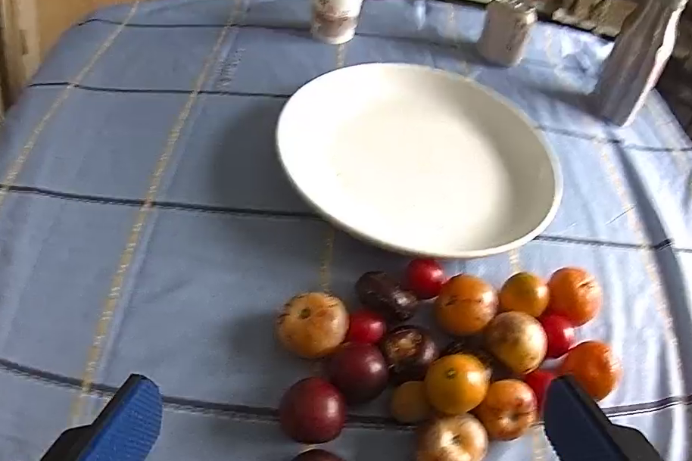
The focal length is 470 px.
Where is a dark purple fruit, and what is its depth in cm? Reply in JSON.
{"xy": [380, 292], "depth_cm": 30.4}
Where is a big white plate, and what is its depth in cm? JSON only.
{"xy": [422, 162], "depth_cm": 42.5}
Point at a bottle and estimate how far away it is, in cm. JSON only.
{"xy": [637, 60], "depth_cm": 45.9}
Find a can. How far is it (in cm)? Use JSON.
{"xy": [510, 15], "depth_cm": 51.2}
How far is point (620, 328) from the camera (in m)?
0.347
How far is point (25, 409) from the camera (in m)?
0.255
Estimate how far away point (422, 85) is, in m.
0.476
